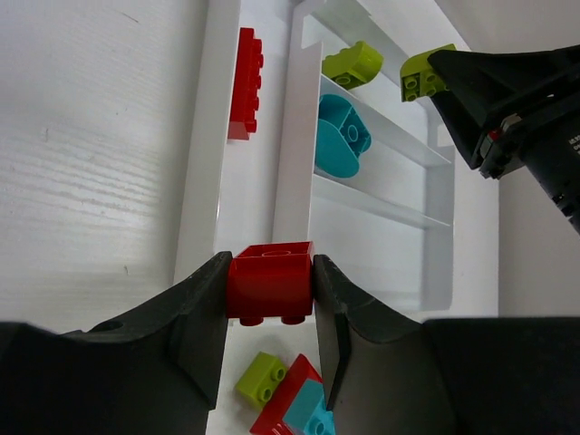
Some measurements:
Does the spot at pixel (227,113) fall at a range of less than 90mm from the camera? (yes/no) No.
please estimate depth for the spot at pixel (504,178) Around 721mm.
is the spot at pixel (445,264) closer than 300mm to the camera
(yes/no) No.
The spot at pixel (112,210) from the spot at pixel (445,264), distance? Around 375mm.
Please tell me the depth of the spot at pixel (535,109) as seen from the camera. Around 245mm.
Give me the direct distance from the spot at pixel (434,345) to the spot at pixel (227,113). Around 188mm.
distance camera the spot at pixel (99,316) Around 190mm.
